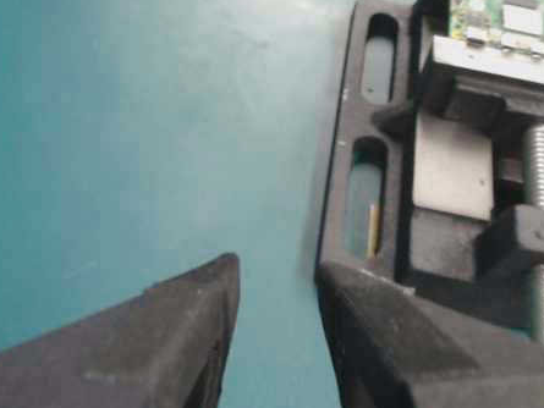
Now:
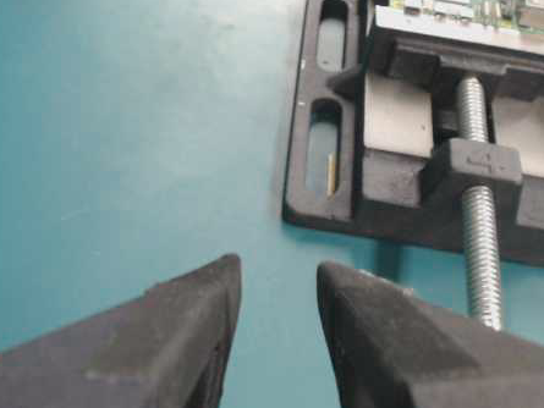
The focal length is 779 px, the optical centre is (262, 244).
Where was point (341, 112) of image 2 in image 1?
[387, 155]
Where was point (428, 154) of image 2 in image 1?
[487, 216]
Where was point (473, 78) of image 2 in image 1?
[543, 127]
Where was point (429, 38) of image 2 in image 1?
[494, 77]
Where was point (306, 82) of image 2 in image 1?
[348, 117]
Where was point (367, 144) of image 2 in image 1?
[416, 202]
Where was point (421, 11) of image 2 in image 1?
[485, 44]
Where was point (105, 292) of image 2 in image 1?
hidden
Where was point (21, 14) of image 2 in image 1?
[32, 24]
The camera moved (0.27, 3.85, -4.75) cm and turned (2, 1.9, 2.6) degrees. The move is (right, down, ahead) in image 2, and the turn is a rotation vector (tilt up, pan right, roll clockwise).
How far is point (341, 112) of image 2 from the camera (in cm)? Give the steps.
In image 1: (387, 155)
Lens distortion: small
Without the rotation = (387, 155) rotated by (-2, -1.9, -2.6) degrees = (357, 178)
Disparity in y = 178 - 112 = 66 px
Pixels from centre = 178 - 244 = -66 px
Depth = (focal length * move down - pixels from centre * move ahead) / disparity = (779 * 3.85 - (-66) * (-4.75)) / 66 = (2999.15 - 313.5) / 66 = 2685.65 / 66 = 40.7 cm
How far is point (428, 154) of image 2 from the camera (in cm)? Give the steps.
In image 1: (487, 216)
Lens distortion: small
Without the rotation = (487, 216) rotated by (-2, -1.9, -2.6) degrees = (458, 234)
Disparity in y = 234 - 154 = 80 px
Pixels from centre = 234 - 244 = -10 px
Depth = (focal length * move down - pixels from centre * move ahead) / disparity = (779 * 3.85 - (-10) * (-4.75)) / 80 = (2999.15 - 47.5) / 80 = 2951.65 / 80 = 36.9 cm
